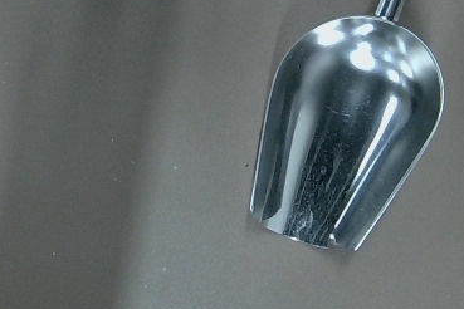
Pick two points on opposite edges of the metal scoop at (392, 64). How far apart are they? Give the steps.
Physical size: about 7.8 cm
Edge pixels: (326, 23), (441, 94)
Size in pixels = sqrt((441 - 326)^2 + (94 - 23)^2) = 135 px
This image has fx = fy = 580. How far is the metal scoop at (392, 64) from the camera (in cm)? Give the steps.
Depth = focal length * physical size / size in pixels = 580 * 7.8 / 135 = 33.5 cm
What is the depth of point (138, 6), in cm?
37.2
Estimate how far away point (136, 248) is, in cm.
36.8
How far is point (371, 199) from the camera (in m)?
0.35
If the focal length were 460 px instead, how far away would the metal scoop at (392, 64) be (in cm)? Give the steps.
Depth = focal length * physical size / size in pixels = 460 * 7.8 / 135 = 26.6 cm
